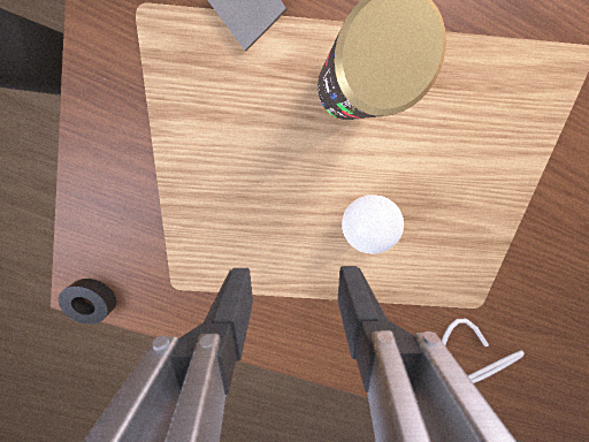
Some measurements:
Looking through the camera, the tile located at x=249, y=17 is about 9.0 in away.
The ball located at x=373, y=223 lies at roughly 9.6 in from the camera.
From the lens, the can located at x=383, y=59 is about 5.6 in away.
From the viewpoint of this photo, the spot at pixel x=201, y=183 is 11.5 in away.
